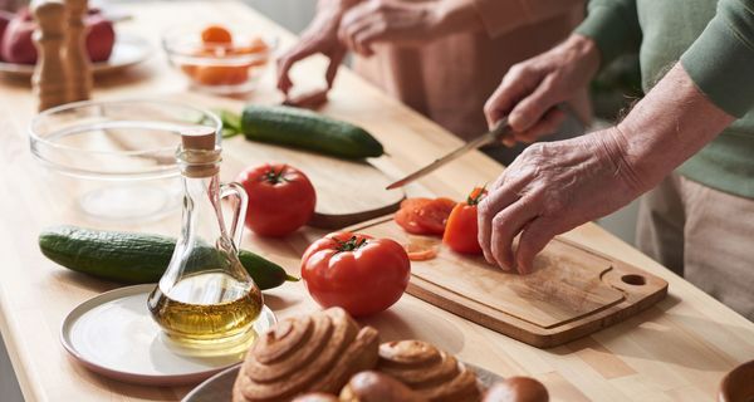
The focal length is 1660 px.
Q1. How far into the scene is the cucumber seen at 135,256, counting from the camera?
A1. About 142 cm.

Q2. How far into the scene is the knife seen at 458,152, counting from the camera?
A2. About 161 cm.

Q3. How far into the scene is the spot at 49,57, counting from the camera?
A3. About 185 cm.

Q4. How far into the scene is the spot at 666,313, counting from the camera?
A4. About 141 cm.

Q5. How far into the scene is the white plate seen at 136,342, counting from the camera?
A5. About 133 cm.

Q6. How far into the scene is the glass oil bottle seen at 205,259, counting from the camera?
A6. About 131 cm.

